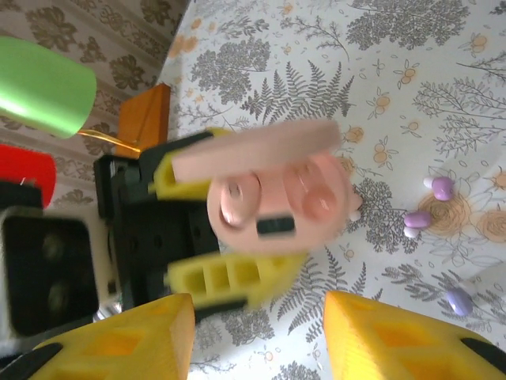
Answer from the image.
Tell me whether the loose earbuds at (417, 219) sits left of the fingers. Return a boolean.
false
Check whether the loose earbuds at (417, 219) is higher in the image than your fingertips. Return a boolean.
true
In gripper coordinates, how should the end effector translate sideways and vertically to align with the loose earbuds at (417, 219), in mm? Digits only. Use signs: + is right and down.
[143, 67]
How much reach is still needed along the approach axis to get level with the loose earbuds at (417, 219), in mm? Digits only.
164
